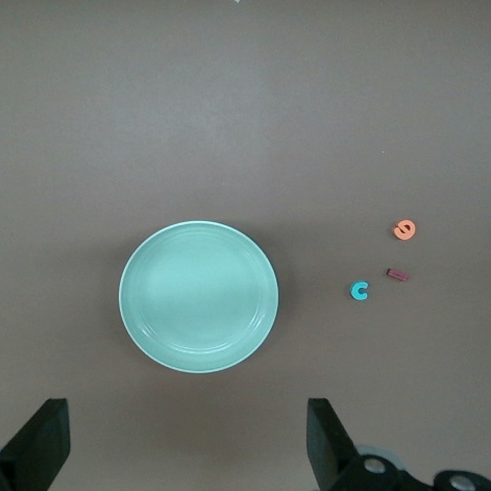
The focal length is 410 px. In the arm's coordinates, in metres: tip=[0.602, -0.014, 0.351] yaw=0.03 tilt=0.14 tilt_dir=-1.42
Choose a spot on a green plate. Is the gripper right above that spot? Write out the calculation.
Green plate: at (198, 291)
Spot straight below the gripper: (201, 240)
Gap right in the image ≈ -0.005 m
Gap up in the image ≈ -0.067 m
Image right, in the arm's axes = (cos(yaw), sin(yaw)) = (cos(0.03), sin(0.03)) = (1.000, 0.030)
Image up, in the arm's axes = (-sin(yaw), cos(yaw)) = (-0.030, 1.000)
Move = gap right × image right + gap up × image up = -0.005 × (1.000, 0.030) + (-0.067) × (-0.030, 1.000) = (-0.003, -0.067) m
Target = tip + move = (0.602, -0.014) + (-0.003, -0.067) = (0.599, -0.081) m
Length of the move = √((-0.003)² + (-0.067)²) = 0.067 m
Lined up (within 0.02 m)? 0.067 ≥ 0.02, so no
